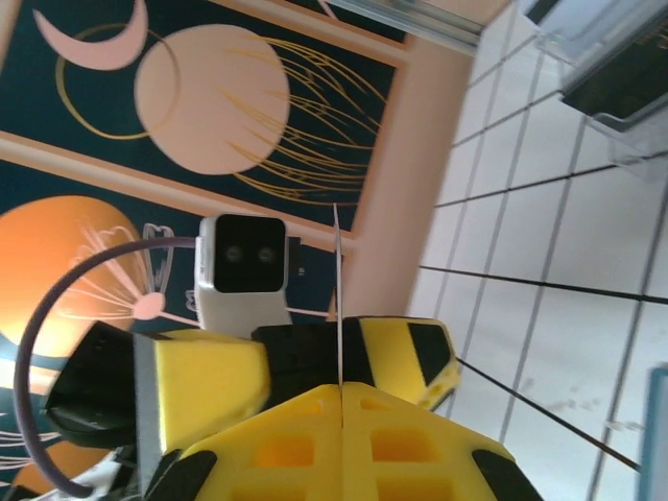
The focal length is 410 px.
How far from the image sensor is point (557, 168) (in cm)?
38.7

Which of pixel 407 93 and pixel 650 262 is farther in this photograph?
pixel 407 93

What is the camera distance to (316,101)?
716mm

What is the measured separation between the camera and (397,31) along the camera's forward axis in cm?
73.3

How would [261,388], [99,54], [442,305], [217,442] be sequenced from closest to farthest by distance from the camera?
[217,442]
[261,388]
[442,305]
[99,54]

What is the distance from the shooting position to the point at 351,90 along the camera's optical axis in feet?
2.373

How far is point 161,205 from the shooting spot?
26.69 inches

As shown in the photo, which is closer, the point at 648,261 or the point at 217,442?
the point at 217,442

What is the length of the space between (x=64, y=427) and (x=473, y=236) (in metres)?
0.450

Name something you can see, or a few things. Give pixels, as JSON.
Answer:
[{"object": "card", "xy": [339, 303]}]

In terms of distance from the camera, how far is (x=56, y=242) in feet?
2.141

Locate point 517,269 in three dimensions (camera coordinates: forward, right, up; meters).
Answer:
(0.408, 0.182, -0.015)

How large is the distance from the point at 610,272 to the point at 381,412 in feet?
0.961

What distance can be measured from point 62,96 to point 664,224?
0.792 meters

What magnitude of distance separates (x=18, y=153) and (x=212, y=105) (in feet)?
1.021

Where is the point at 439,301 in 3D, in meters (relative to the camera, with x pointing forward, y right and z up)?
(0.559, 0.144, -0.063)

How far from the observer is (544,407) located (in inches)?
12.72

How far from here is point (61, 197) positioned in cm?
65.3
